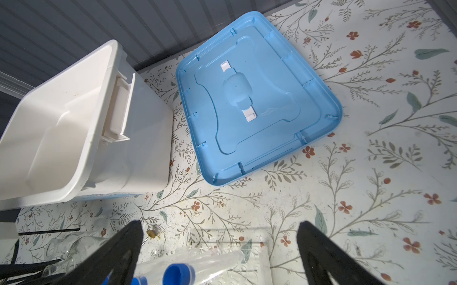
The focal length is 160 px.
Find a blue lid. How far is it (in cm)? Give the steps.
Position in the image: (260, 106)
Edges: (188, 124), (307, 63)
Span in pixels = sqrt((307 - 188)^2 + (124 - 63)^2) = 134 px
Physical span ≈ 25.2 cm
Distance = focal length * physical span / span in pixels = 160 * 25.2 / 134 = 30.1 cm
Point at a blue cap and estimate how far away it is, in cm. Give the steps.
Position in the image: (180, 273)
Edges: (163, 274), (194, 274)
Span in pixels = 194 - 163 = 31 px
Physical span ≈ 2.1 cm
Distance = focal length * physical span / span in pixels = 160 * 2.1 / 31 = 10.8 cm
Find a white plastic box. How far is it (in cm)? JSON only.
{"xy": [86, 140], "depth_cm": 18.9}
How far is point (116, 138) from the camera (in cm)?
21.5
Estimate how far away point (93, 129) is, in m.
0.190
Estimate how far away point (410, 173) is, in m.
0.192
